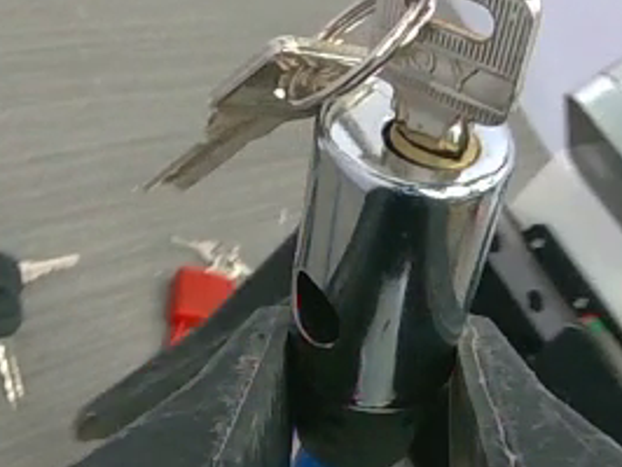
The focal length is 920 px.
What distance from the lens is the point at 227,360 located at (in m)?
0.119

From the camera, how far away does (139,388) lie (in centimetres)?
24.8

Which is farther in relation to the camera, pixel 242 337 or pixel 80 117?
pixel 80 117

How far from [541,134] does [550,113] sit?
0.031 m

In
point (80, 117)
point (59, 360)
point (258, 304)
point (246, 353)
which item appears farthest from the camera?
point (80, 117)

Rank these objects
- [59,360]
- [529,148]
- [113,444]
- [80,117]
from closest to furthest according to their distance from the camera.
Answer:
[113,444] < [59,360] < [80,117] < [529,148]

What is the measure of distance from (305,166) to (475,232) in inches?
21.05

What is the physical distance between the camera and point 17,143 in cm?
53.2

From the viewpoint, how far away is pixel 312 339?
0.417ft

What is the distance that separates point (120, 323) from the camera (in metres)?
0.505

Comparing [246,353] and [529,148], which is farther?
[529,148]

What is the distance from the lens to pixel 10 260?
0.481 metres

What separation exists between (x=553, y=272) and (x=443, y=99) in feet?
0.456

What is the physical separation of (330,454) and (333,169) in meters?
0.048

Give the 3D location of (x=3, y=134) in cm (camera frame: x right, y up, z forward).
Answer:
(-17.3, 5.6, 53.0)

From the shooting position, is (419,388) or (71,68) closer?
(419,388)

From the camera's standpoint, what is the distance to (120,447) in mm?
91

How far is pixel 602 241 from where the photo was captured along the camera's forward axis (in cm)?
22.7

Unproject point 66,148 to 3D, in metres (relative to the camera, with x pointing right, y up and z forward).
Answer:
(-0.142, 0.050, 0.547)

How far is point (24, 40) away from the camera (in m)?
0.573

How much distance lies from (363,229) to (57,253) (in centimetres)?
42.0

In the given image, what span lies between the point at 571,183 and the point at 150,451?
170 millimetres

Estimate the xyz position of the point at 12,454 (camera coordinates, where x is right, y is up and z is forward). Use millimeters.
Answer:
(-139, -103, 439)
